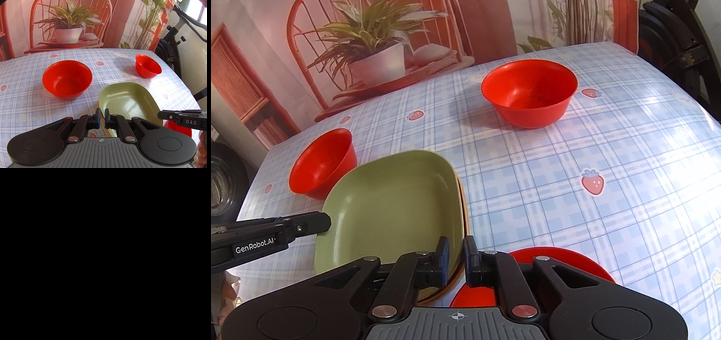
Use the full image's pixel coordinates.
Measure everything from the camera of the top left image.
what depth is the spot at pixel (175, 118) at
It's roughly 14.4 centimeters from the lens.

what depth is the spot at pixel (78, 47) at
It's roughly 48.7 centimeters from the lens.

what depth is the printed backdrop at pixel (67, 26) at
It's roughly 37.0 centimeters from the lens.

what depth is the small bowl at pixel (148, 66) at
It's roughly 37.2 centimeters from the lens.

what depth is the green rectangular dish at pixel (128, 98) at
It's roughly 23.1 centimeters from the lens.

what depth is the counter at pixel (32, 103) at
It's roughly 19.1 centimeters from the lens.

